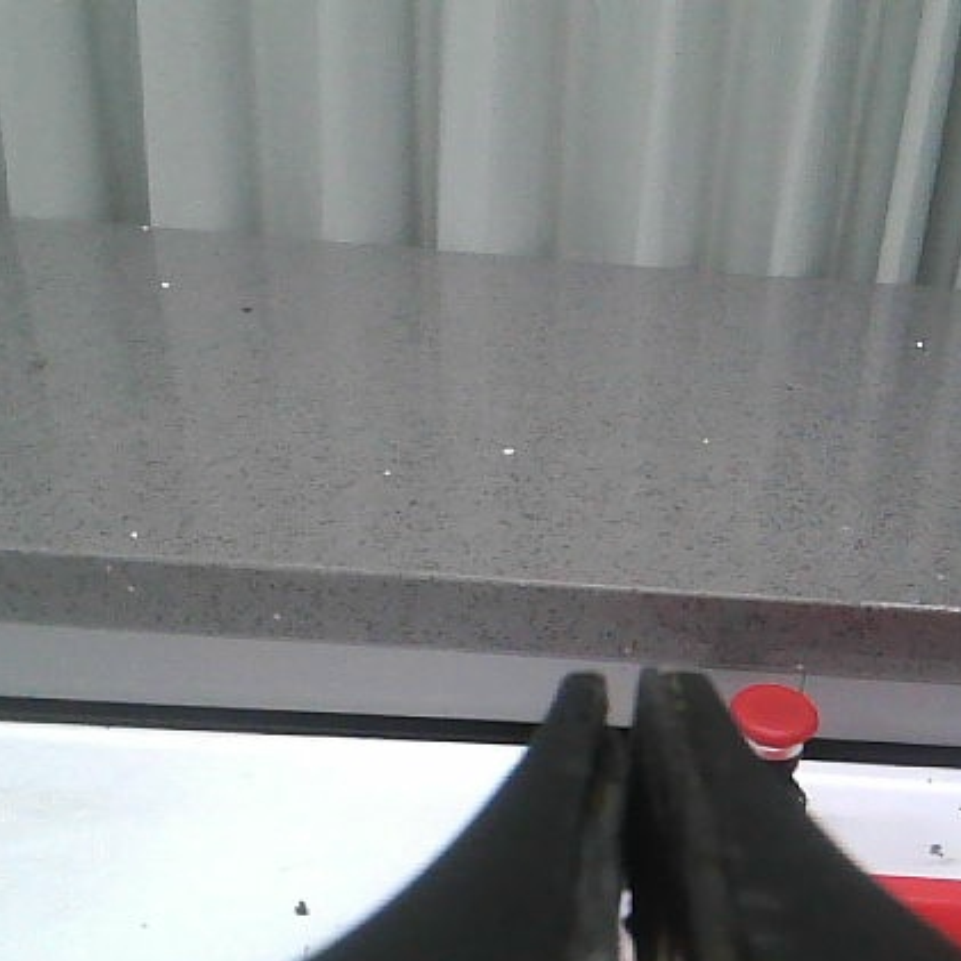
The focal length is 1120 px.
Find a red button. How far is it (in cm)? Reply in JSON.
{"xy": [774, 715], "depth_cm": 47.9}
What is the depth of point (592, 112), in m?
1.08
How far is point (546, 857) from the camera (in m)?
0.08
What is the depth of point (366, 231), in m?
1.11
